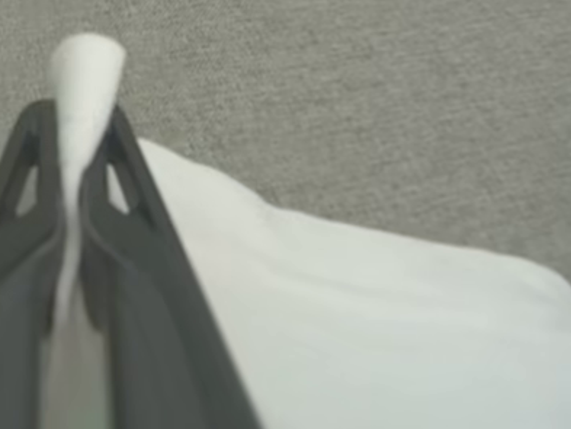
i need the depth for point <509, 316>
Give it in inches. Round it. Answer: 6
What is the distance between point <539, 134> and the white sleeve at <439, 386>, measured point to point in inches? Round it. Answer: 3
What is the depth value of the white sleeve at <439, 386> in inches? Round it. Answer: 6
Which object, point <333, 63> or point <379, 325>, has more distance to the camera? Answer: point <333, 63>
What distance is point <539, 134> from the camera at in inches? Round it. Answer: 7
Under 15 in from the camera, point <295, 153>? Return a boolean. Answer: True
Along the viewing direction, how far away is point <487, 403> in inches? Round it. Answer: 6
